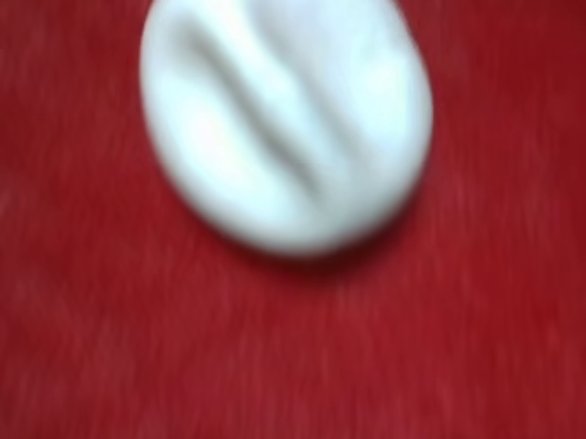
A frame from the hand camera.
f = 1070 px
Guess how far the point at (206, 359) is from the lens.
=> 26.9 cm
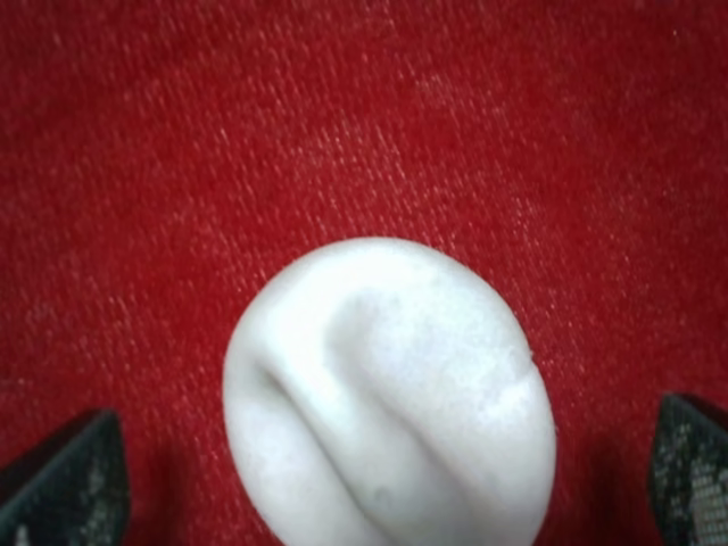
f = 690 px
Guess how far the point at (16, 170) is from the lens.
=> 15.0 cm
